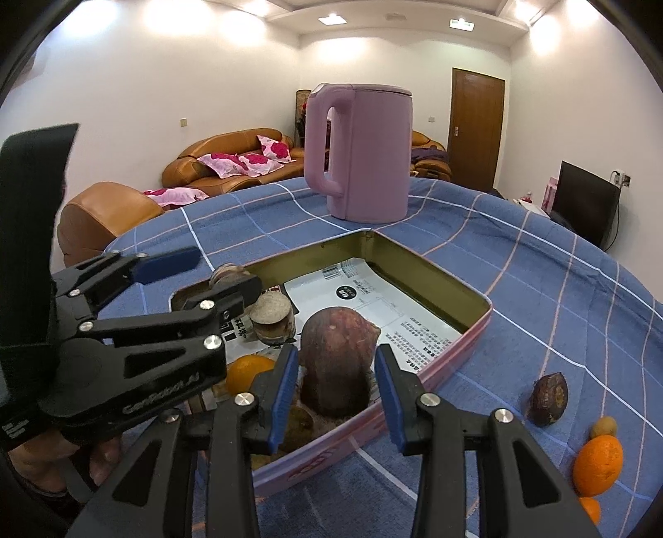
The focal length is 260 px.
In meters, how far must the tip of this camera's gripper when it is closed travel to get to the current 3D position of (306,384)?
0.030

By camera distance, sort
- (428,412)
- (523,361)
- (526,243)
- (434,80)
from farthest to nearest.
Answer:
1. (434,80)
2. (526,243)
3. (523,361)
4. (428,412)

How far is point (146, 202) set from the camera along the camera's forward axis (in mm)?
861

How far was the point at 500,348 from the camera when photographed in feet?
0.590

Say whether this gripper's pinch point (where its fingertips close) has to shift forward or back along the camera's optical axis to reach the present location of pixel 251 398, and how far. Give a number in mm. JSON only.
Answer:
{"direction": "back", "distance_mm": 54}

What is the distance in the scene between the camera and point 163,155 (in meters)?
1.877

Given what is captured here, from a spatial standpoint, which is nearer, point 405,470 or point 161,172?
point 405,470

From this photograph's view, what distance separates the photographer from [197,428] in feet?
0.204

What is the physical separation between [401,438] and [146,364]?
9.0 cm

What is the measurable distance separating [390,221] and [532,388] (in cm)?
30.8

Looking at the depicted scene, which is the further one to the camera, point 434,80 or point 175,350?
point 434,80

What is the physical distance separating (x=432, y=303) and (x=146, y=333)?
21.1 centimetres

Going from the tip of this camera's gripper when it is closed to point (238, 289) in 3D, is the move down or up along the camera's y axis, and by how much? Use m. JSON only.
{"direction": "up", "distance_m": 0.034}

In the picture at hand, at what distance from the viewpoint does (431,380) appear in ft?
0.438

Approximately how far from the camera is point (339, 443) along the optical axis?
100 millimetres

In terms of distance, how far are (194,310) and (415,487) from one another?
0.147 meters

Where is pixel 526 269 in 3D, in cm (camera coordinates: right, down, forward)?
(25.4, -2.0, 26.8)

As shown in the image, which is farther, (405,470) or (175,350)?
(405,470)

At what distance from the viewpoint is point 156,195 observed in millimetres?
1149

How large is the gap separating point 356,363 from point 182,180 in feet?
7.814

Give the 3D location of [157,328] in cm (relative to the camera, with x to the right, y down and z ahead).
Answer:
(-7.3, 1.8, 8.6)

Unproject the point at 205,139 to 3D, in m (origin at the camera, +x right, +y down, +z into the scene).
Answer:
(-1.366, -1.539, 2.120)

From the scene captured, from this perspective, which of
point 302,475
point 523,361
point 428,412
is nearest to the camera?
point 428,412

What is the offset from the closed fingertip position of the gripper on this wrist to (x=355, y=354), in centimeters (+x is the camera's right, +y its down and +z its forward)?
(1.1, 0.2, 0.9)

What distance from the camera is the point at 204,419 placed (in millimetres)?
67

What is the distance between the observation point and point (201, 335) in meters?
0.094

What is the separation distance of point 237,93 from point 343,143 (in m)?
3.296
